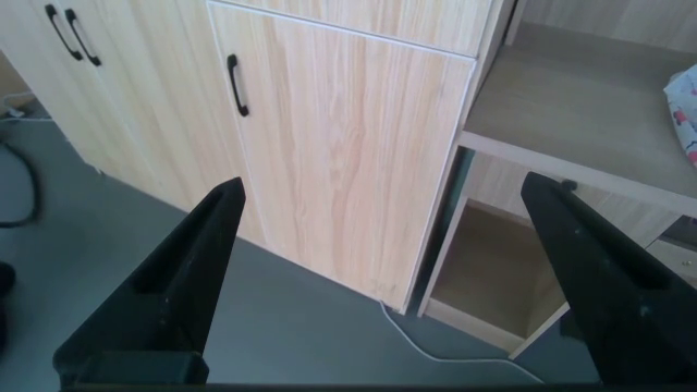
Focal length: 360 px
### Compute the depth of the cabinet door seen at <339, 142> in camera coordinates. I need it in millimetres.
That's 669 millimetres.

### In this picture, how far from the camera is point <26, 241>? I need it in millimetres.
I'd say 1420 millimetres.

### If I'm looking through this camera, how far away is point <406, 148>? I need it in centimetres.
I'd say 60.7 centimetres.

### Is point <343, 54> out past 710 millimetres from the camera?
No

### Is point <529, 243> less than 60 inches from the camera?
Yes

